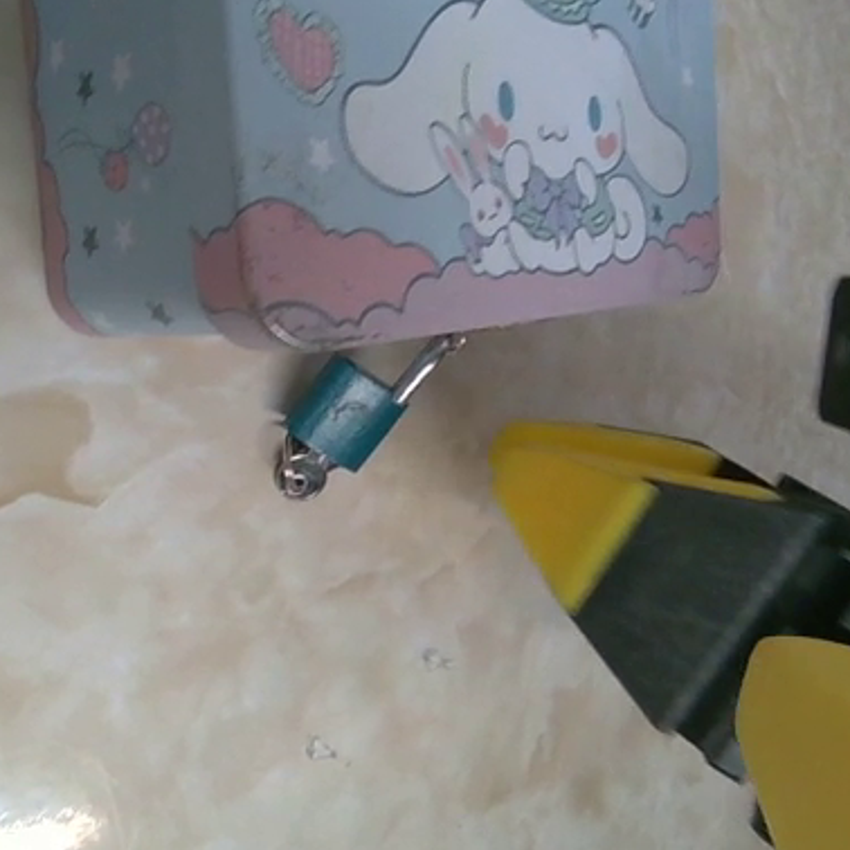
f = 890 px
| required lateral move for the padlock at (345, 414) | right |
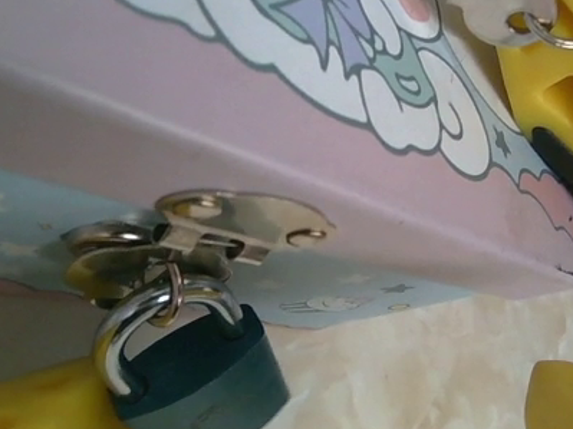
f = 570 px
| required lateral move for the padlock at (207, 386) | left |
